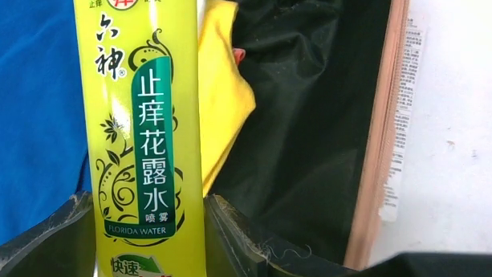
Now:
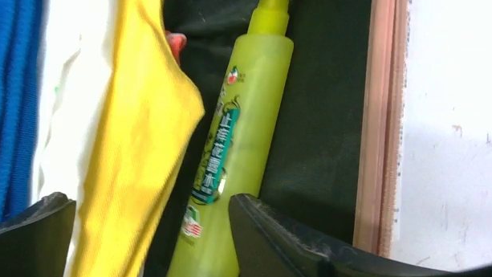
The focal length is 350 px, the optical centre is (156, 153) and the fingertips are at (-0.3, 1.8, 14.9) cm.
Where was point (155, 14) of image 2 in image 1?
[227, 33]
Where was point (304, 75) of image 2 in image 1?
[332, 88]
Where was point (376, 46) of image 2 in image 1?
[383, 70]
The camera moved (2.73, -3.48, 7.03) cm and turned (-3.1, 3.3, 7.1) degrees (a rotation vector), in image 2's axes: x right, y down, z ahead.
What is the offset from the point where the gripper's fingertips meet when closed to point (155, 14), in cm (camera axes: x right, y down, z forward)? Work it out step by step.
In image 1: (227, 33)
Lens distortion: small
Without the rotation = (227, 33) rotated by (3.1, -3.3, -7.1) degrees = (191, 6)
Shift in x = 191 - 155 = 36 px
Pixels from centre = 191 - 156 = 35 px
Depth = (focal length · move right - pixels from centre · move ahead) / shift = (350 · 2.73 - 35 · 7.03) / 36 = (955.5 - 246.05) / 36 = 709.45 / 36 = 19.7 cm
Right of the camera = (x - centre x) · depth / focal length = (155 - 156) · 19.7 / 350 = -0.1 cm
Down from the camera = (y - centre y) · depth / focal length = (14 - 153) · 19.7 / 350 = -7.8 cm
From the fingertips = (right, down, depth) - fingertips = (-0.1, -7.8, 19.7) - (-0.3, 1.8, 14.9) = (0.2, -9.6, 4.8) cm
Would closing now pinch that exact spot? no
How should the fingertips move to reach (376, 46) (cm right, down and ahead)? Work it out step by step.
In image 1: (383, 70)
Lens distortion: small
Without the rotation = (383, 70) rotated by (3.1, -3.3, -7.1) degrees = (346, 27)
Shift in x = 346 - 376 = -30 px
Pixels from centre = 346 - 156 = 190 px
Depth = (focal length · move right - pixels from centre · move ahead) / shift = (350 · 2.73 - 190 · 7.03) / (-30) = (955.5 - 1335.7) / (-30) = -380.2 / (-30) = 12.7 cm
Right of the camera ≈ 8.1 cm
Down from the camera ≈ -4.0 cm
From the fingertips = (right, down, depth) - fingertips = (8.1, -4.0, 12.7) - (-0.3, 1.8, 14.9) = (8.4, -5.8, -2.2) cm
Would closing now pinch that exact spot? no
